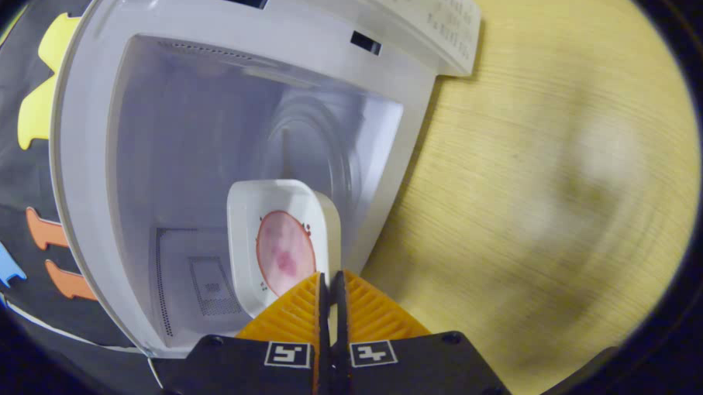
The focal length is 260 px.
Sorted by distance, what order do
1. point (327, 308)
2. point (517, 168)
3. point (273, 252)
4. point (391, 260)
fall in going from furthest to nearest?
point (391, 260), point (273, 252), point (517, 168), point (327, 308)

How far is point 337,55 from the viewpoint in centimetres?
11.0

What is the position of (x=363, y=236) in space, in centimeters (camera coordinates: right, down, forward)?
(1.1, 3.9, 21.5)

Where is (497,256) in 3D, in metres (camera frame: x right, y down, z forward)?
(0.113, 0.053, 0.161)

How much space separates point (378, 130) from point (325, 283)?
129mm

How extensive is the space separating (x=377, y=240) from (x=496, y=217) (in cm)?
12.4

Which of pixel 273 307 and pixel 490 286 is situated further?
pixel 490 286

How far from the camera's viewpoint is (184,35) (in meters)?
0.061

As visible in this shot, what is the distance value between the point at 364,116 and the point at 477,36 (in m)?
0.122

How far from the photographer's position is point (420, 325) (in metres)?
0.088

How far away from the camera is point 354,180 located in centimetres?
20.7

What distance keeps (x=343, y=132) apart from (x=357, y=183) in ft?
0.181

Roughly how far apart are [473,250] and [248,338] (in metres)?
0.170

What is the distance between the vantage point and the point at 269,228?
0.196 meters

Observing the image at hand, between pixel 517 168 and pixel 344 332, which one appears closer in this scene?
pixel 344 332

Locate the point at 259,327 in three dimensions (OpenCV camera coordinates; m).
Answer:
(-0.036, 0.062, 0.084)

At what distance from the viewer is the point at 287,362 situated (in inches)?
2.26

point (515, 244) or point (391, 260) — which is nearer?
point (515, 244)

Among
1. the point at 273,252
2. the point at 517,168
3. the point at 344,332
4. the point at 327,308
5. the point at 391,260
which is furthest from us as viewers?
the point at 391,260

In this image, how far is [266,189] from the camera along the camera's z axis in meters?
0.190

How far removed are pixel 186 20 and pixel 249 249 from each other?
21.6 cm

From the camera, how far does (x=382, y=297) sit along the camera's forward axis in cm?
11.4

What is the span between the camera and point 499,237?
161 millimetres
